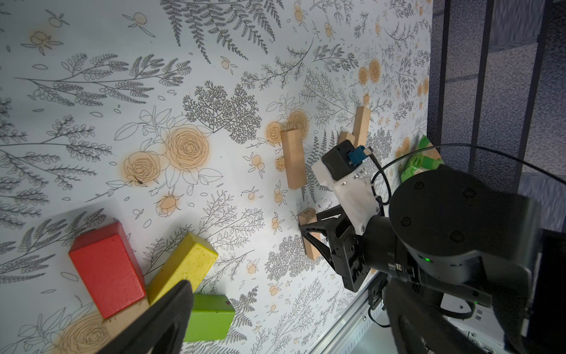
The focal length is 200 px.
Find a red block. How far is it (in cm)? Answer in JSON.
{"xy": [101, 253], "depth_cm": 14.5}
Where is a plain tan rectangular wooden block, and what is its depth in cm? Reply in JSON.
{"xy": [291, 139], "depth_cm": 25.8}
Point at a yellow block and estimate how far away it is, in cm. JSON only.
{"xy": [189, 263], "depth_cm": 18.4}
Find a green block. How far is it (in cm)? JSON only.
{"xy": [213, 314], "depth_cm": 20.6}
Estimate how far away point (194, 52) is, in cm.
19.0
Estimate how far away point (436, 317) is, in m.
0.065
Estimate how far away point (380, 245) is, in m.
0.217
